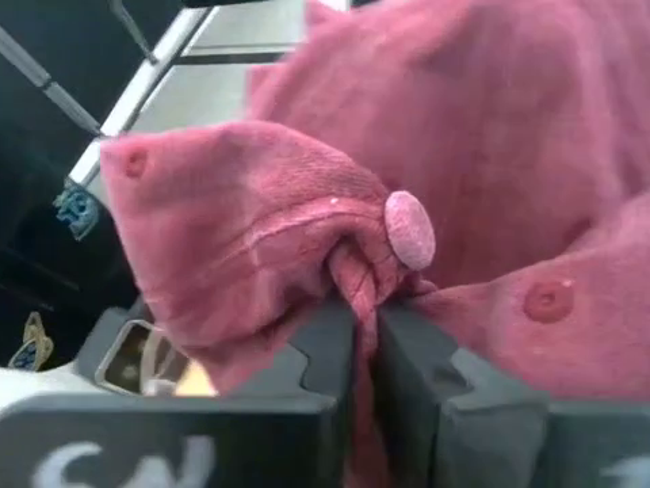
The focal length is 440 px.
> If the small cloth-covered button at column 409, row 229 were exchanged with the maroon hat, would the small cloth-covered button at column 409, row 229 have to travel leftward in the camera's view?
Yes.
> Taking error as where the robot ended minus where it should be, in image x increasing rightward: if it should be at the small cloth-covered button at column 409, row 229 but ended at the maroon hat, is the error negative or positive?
Negative.
